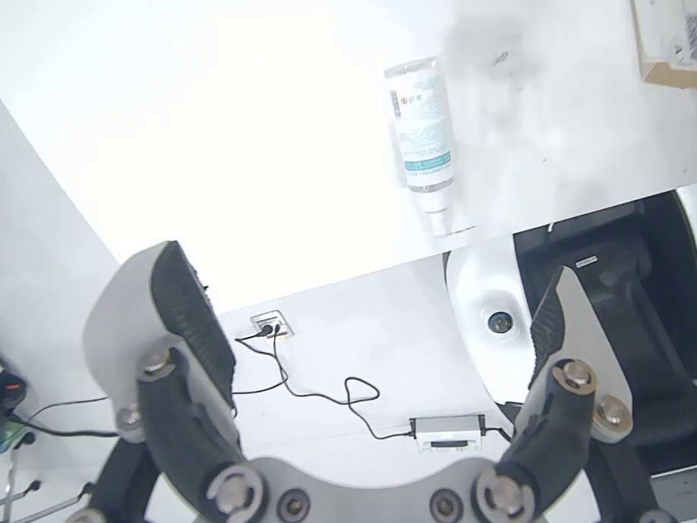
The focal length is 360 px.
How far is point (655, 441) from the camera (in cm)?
63.3
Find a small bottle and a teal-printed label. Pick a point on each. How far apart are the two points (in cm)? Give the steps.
Small bottle: pixel (415, 84), depth: about 24.9 cm
Teal-printed label: pixel (442, 159), depth: about 27.6 cm
Difference across the image: about 5.1 cm
Depth difference = 27.6 - 24.9 = 2.7 cm
Distance = sqrt(difference across the image^2 + depth difference^2) = sqrt(5.1^2 + 2.7^2) = 5.8 cm
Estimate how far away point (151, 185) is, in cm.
34.5
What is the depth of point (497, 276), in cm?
67.3
